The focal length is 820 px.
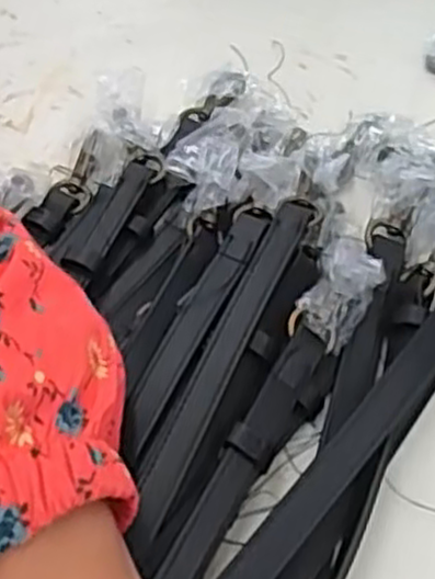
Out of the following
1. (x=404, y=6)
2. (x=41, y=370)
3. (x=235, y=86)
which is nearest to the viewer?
(x=41, y=370)

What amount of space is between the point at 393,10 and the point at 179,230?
0.249 meters

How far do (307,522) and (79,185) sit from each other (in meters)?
0.199

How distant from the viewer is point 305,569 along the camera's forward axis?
32.7 cm

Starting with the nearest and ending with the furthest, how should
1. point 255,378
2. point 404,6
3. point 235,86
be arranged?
1. point 255,378
2. point 235,86
3. point 404,6

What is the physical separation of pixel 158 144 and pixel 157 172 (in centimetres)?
2.5

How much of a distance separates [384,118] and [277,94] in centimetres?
6.5

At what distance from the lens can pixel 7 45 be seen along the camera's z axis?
492 mm

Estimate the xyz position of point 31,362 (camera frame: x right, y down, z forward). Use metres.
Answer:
(-0.064, 0.024, 0.290)

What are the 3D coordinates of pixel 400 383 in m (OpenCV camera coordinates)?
(0.075, 0.036, 0.352)

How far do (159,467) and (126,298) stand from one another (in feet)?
0.273

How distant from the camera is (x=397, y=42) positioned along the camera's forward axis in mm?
519

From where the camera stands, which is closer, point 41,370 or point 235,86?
point 41,370

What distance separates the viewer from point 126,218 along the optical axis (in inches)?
15.94

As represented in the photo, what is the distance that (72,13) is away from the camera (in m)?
0.521

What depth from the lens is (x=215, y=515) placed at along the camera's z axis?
13.22 inches

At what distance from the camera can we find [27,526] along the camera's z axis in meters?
0.264

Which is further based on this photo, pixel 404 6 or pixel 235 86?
pixel 404 6

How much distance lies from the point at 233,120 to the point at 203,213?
75 millimetres

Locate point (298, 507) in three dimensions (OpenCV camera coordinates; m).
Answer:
(0.030, 0.078, 0.329)

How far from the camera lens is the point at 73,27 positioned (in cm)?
51.0

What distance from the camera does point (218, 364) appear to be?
35.8 cm
